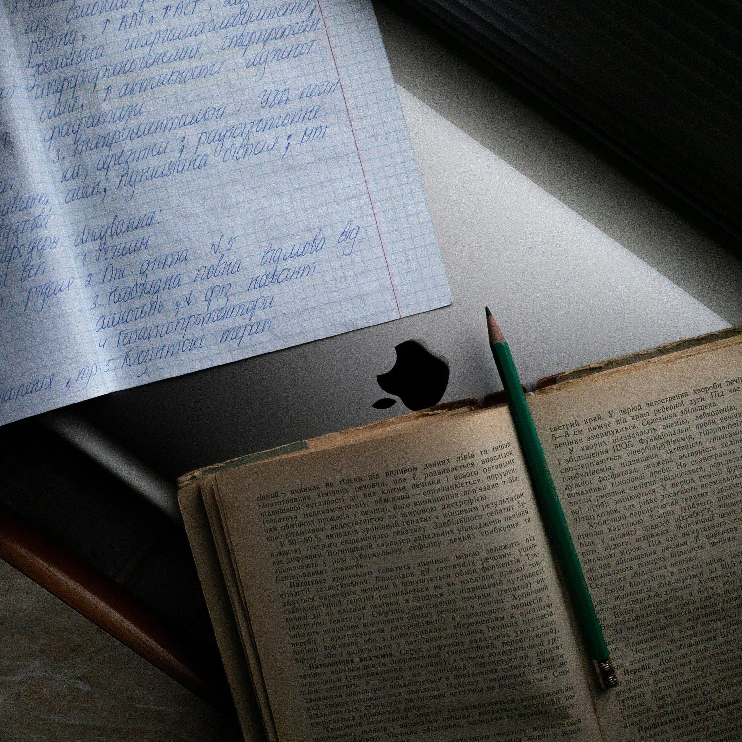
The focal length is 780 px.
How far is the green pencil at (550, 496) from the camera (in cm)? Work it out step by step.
Edge pixels: (485, 309), (609, 688)
Real span parallel to the image plane ≈ 22.1 cm
Apparent span = √((609 - 485)² + (688 - 309)²) = 399 px
Depth = focal length × real span / apparent span = 780 × 22.1 / 399 = 43.2 cm
